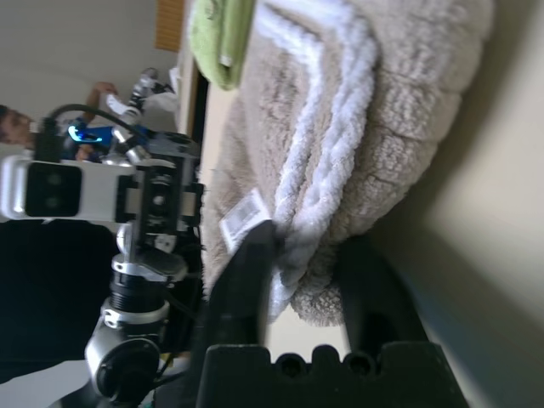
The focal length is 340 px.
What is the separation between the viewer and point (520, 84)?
0.080 meters

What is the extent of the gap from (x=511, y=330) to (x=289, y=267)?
61mm

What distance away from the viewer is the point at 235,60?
1.167 ft

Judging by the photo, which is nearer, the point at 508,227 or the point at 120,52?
the point at 508,227

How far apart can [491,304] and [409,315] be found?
0.024m

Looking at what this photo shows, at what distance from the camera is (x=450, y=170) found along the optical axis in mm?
99

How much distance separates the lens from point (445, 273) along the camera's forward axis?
9.9cm

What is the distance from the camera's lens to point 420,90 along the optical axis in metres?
0.081

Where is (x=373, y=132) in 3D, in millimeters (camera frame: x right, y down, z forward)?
(29, -20, 91)

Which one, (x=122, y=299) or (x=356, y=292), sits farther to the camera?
(x=122, y=299)

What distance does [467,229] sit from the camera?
0.300 feet

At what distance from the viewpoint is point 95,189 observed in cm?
27.1

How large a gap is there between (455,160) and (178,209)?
217 mm

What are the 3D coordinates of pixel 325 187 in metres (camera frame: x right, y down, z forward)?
(0.017, -0.005, 0.100)

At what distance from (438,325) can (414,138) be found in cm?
5.7

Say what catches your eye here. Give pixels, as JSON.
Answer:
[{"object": "white care tag", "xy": [240, 215]}]

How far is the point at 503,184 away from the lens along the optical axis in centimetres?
8.2

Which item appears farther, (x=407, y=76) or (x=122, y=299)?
(x=122, y=299)
